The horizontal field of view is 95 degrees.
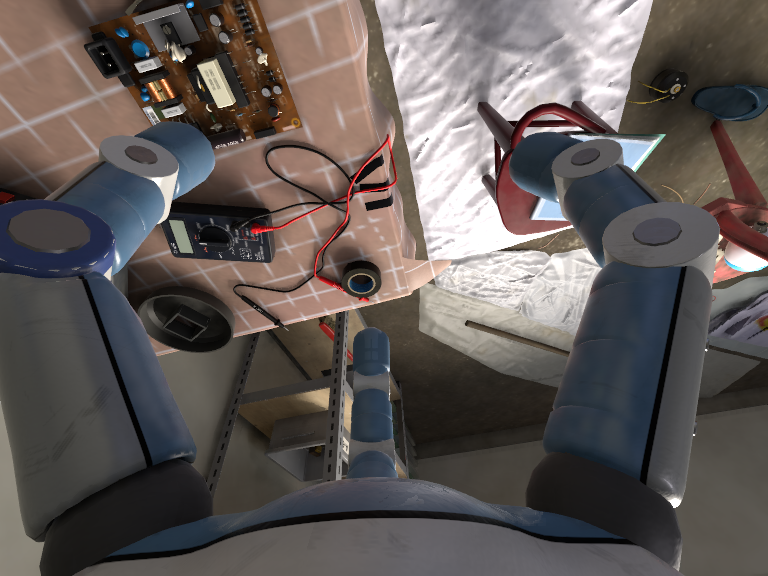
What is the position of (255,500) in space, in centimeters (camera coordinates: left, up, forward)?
(44.4, -73.5, 121.3)

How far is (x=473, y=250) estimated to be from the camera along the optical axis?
1.409 m

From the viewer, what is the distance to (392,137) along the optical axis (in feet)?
1.494

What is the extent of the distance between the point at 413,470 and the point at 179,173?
2.404 meters

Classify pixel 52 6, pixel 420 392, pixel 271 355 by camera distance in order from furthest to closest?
pixel 420 392, pixel 271 355, pixel 52 6

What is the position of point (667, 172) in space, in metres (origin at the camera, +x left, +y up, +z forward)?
(-0.991, 0.404, 1.226)

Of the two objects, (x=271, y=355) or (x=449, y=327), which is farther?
(x=449, y=327)

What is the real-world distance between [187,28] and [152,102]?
82 millimetres

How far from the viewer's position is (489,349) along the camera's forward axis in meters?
1.879

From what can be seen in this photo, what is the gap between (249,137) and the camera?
373 millimetres

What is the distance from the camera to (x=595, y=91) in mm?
1025

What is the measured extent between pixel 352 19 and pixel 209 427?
1.142 meters

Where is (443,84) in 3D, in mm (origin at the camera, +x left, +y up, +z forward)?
(-170, 580, 1000)

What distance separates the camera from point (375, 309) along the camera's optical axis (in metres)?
1.641

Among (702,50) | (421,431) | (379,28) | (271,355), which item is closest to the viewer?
(379,28)

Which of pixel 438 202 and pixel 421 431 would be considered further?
pixel 421 431

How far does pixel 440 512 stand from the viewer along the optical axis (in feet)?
0.101

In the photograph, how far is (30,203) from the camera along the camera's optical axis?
6.2 centimetres

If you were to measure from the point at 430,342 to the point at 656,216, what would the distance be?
1.794 meters

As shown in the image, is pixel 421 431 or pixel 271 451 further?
pixel 421 431

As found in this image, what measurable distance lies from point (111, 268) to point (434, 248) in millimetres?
1362

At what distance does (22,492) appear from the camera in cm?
4.4
